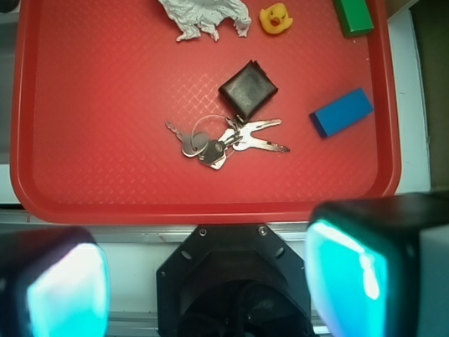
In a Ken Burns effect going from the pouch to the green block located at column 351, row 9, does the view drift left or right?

right

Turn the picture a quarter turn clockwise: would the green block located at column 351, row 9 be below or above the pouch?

below

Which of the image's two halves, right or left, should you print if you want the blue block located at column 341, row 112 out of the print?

left

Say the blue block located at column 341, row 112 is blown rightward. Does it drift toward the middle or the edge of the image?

the edge

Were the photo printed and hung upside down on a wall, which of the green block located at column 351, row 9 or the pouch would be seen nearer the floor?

the green block

